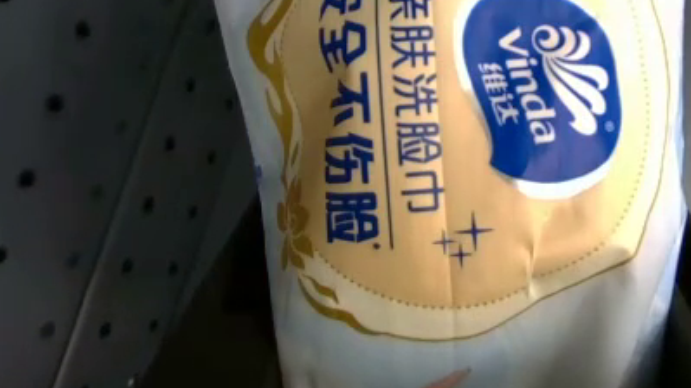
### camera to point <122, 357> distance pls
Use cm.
About 24.3 cm.

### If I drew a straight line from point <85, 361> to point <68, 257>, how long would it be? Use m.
About 0.045 m.

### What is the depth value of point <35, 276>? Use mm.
About 204 mm.

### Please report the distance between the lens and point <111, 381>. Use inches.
About 9.5 in.

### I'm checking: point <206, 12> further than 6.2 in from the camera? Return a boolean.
True

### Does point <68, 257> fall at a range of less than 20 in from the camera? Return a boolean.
True

